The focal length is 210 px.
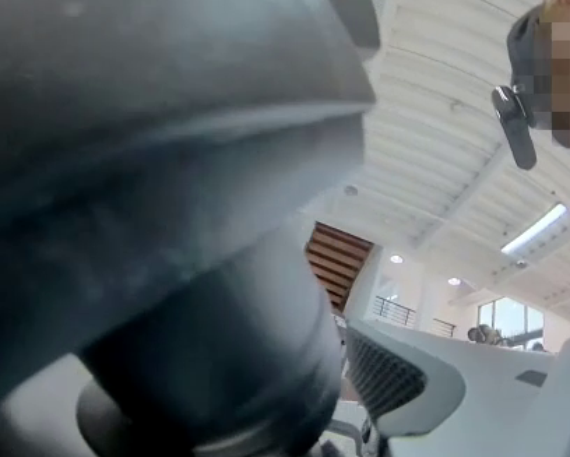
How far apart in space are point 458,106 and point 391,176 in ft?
4.286

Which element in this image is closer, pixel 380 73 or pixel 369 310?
pixel 380 73

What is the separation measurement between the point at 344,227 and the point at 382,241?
0.735 meters

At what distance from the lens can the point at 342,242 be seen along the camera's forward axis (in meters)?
4.249

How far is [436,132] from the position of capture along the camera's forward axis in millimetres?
2008

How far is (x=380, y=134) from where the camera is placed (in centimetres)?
239.8

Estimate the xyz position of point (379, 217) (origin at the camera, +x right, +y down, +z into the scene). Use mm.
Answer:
(1705, -193, 3625)

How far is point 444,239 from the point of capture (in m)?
3.226

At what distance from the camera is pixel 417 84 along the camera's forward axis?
171.2cm

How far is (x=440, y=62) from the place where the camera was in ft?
4.657

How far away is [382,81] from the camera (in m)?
1.871

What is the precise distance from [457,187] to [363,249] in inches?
84.24

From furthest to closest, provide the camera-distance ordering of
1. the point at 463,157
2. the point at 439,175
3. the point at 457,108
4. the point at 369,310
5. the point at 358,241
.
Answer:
the point at 358,241, the point at 369,310, the point at 439,175, the point at 463,157, the point at 457,108

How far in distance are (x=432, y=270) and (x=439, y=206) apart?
3.996 feet

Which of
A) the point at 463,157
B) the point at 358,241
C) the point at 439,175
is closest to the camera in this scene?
the point at 463,157

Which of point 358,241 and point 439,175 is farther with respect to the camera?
point 358,241

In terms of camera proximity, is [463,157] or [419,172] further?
[419,172]

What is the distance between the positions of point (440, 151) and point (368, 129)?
3.127 feet

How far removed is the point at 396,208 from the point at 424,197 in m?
0.534

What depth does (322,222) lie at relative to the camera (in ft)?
13.339

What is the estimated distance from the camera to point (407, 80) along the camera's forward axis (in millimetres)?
1725

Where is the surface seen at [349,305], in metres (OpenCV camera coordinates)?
(1.359, 1.614, 4.191)

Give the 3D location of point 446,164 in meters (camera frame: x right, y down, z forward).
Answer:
(2.059, -0.798, 2.242)
